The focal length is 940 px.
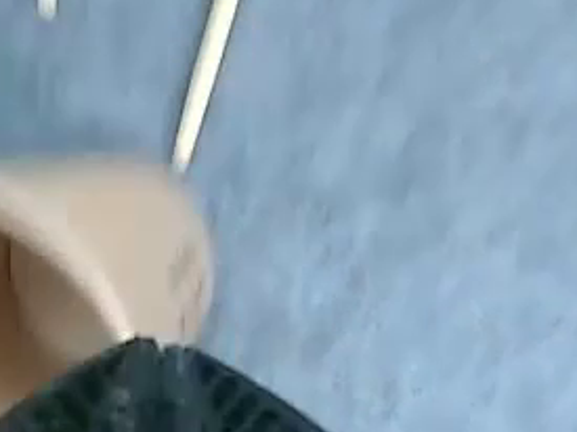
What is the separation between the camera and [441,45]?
23.3cm

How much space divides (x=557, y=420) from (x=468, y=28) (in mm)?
111

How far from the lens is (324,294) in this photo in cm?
25.0

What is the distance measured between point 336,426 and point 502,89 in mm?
100

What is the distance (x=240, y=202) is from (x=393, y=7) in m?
0.06

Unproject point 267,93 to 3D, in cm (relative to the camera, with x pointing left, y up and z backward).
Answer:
(0.5, 3.0, -23.3)

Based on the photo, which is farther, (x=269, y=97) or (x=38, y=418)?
(x=269, y=97)

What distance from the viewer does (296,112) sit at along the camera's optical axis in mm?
235

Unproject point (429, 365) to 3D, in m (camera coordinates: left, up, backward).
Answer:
(-0.038, -0.040, -0.259)

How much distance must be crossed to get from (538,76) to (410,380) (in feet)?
0.28

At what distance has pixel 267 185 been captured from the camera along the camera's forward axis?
0.24 metres

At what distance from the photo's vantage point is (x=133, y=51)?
0.742ft

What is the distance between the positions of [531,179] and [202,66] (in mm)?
89

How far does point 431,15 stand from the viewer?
0.23 m

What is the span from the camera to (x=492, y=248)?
0.25 meters

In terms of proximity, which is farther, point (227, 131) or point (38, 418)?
point (227, 131)

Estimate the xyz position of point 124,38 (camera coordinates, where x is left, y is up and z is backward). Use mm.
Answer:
(39, 43, -225)

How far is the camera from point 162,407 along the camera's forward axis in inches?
4.74

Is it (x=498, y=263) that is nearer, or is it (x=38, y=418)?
(x=38, y=418)

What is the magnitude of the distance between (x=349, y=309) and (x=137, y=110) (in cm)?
7.7

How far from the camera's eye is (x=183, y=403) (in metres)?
0.12
